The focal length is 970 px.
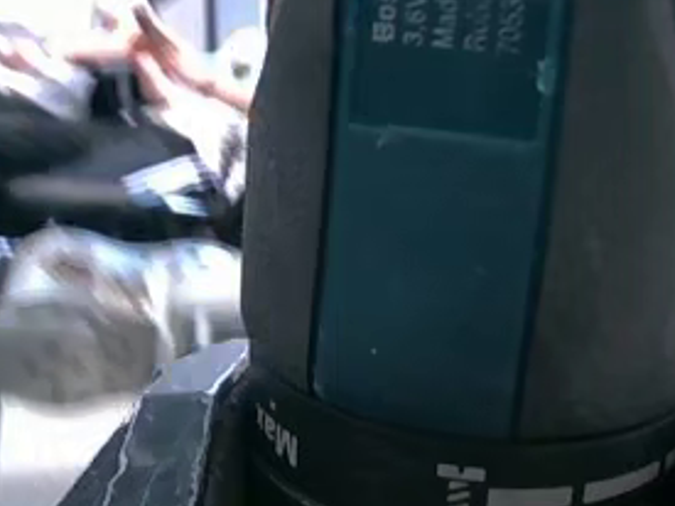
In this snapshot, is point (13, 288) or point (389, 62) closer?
point (389, 62)

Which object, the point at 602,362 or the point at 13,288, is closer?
the point at 602,362

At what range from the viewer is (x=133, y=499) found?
2.63 inches

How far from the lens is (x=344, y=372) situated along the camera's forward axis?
0.227 feet

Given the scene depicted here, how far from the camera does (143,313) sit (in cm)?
39.5

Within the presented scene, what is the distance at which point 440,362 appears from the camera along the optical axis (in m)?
0.067

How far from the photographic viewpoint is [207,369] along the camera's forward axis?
3.33 inches

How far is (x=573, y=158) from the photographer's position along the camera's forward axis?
6.2cm

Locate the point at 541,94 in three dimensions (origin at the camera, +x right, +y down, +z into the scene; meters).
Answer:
(0.013, -0.010, 0.061)

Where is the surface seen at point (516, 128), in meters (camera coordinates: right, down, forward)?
(0.012, -0.008, 0.062)

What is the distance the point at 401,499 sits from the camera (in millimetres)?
70

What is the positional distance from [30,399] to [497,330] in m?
0.363

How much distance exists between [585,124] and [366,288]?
0.018 metres

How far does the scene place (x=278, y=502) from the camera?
7.6 cm

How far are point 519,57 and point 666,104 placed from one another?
1.0 centimetres

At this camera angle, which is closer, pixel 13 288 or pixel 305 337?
pixel 305 337

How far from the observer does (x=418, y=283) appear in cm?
6.6

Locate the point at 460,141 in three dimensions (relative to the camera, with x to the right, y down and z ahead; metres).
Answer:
(0.008, -0.007, 0.063)

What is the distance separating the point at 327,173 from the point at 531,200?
0.046 ft

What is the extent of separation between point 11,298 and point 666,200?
0.358m
